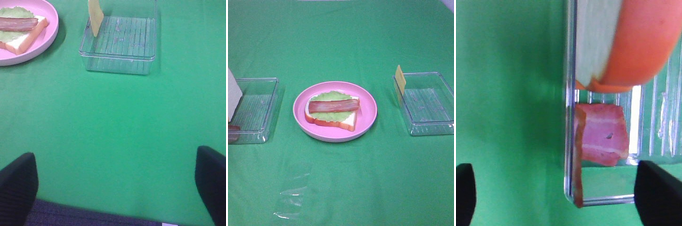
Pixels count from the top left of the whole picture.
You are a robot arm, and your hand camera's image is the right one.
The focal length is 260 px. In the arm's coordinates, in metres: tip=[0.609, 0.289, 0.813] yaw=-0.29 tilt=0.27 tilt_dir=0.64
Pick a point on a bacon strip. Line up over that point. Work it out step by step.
Bacon strip: pixel (602, 135)
Where the gripper would land: (535, 139)
Offset right in the picture: about 0.054 m
Offset up in the picture: about 0.002 m
Picture right, in the arm's axes = (cos(yaw), sin(yaw)) = (cos(-0.29), sin(-0.29)) = (0.958, -0.286)
Picture up, in the arm's axes = (-sin(yaw), cos(yaw)) = (0.286, 0.958)
Move = offset right * picture right + offset up * picture up = 0.054 * (0.958, -0.286) + 0.002 * (0.286, 0.958) = (0.052, -0.014) m
Goal = tip + move = (0.609, 0.289) + (0.052, -0.014) = (0.661, 0.275) m
Length of the move = sqrt(0.052^2 + (-0.014)^2) = 0.054 m
Lined up to begin with (within 0.02 m)? 0.054 >= 0.02, so no
